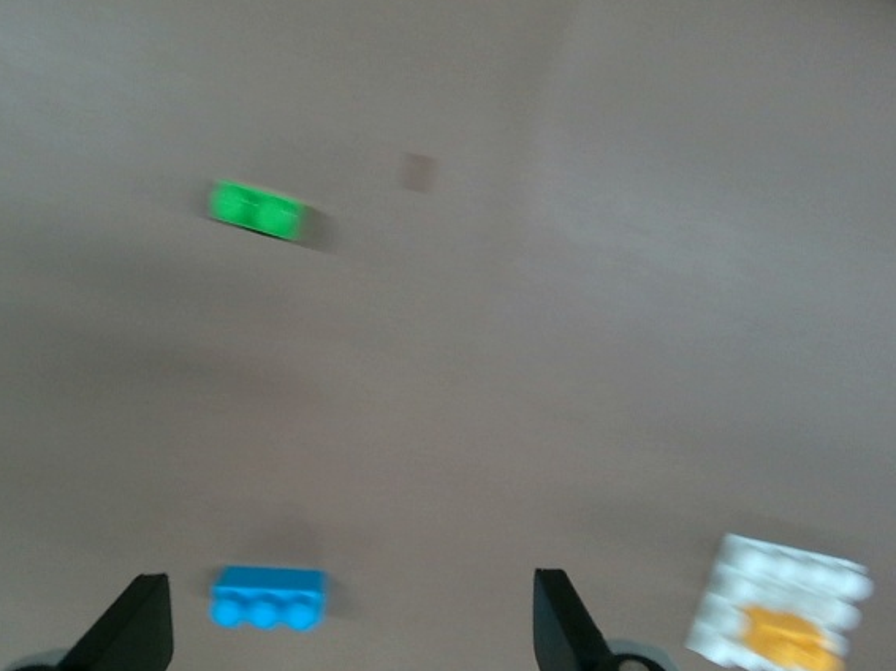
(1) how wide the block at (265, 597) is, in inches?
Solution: 2.1 inches
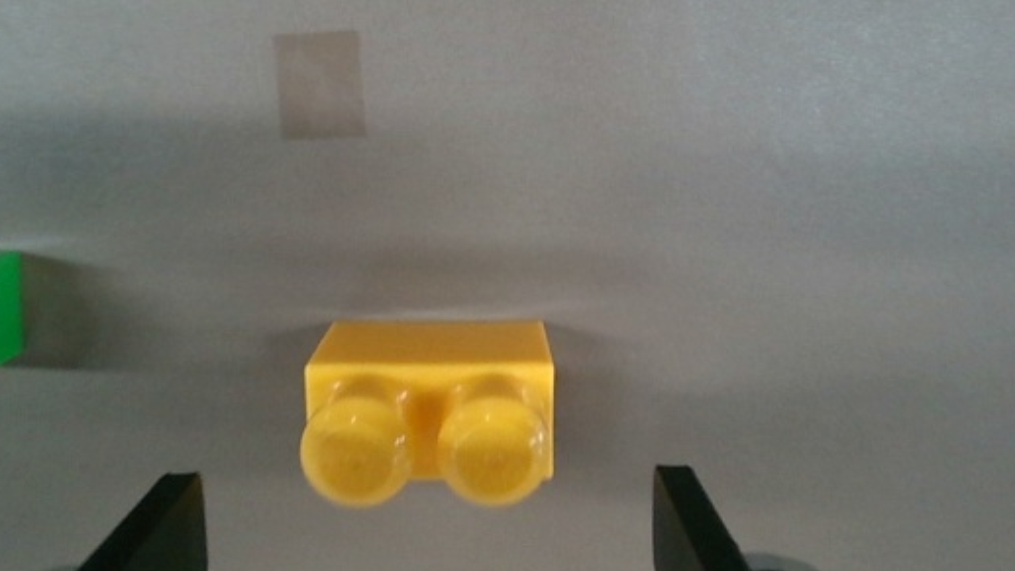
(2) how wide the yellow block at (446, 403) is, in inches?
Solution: 2.3 inches
